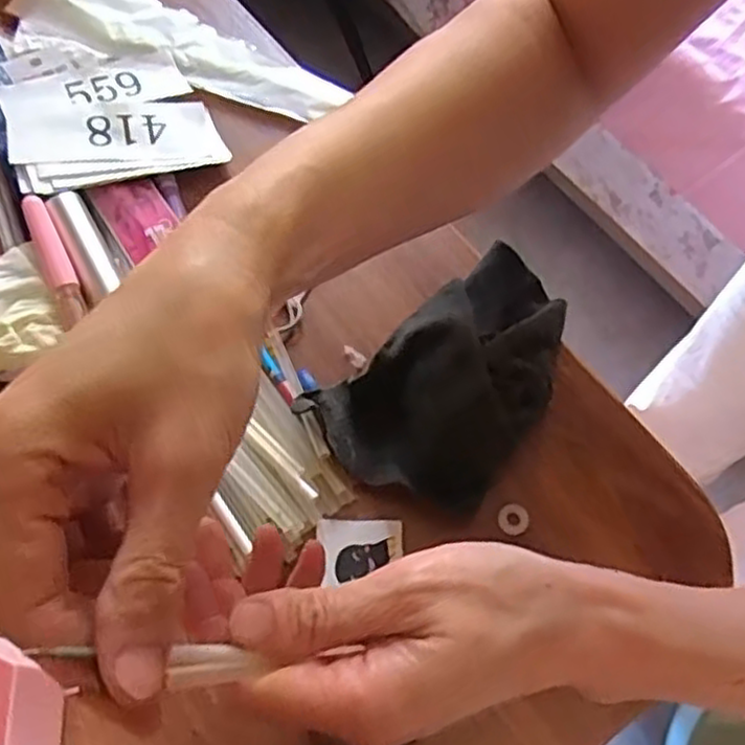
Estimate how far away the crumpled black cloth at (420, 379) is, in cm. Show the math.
Endpoints: (348, 476), (567, 303)
Physical size ≈ 13.9 cm
Apparent size = √((567 − 348)² + (476 − 303)²) = 279 px
Focal length ≈ 750 px
Depth = focal length × physical size / apparent size = 750 × 13.9 / 279 = 37.4 cm
